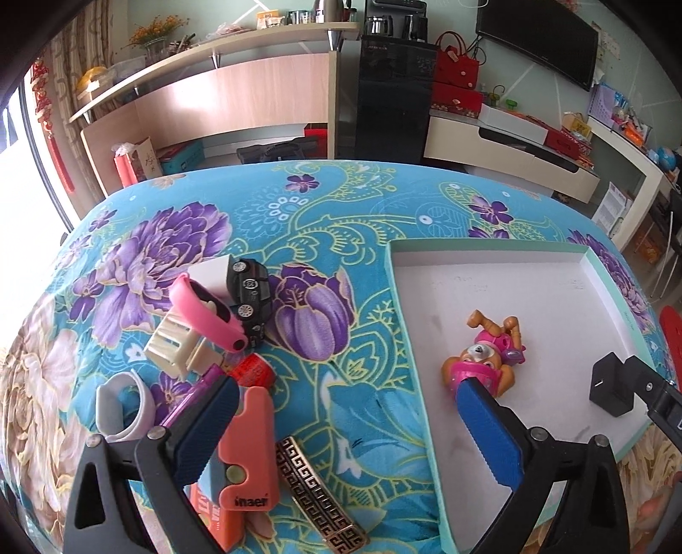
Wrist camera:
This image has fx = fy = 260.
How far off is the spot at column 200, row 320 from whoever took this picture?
~13.8 cm.
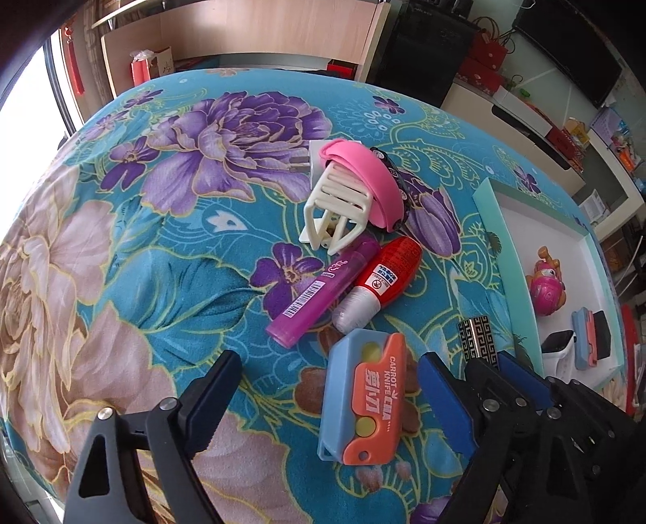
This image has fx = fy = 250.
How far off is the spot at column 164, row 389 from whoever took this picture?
~10.4 cm.
